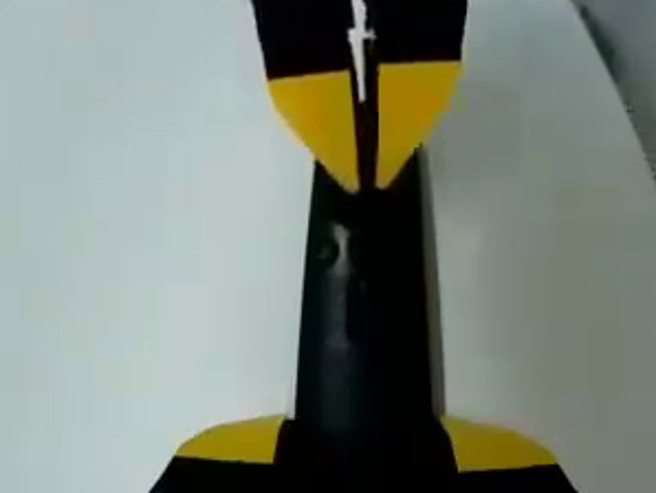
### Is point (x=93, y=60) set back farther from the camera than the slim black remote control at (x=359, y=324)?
Yes

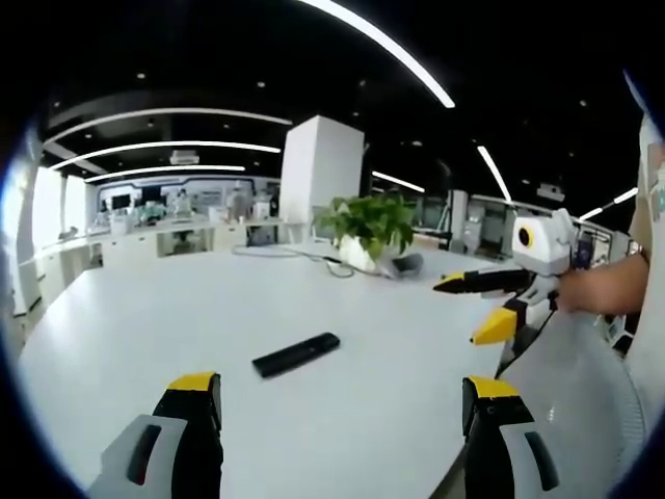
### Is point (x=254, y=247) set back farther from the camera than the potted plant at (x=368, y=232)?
Yes

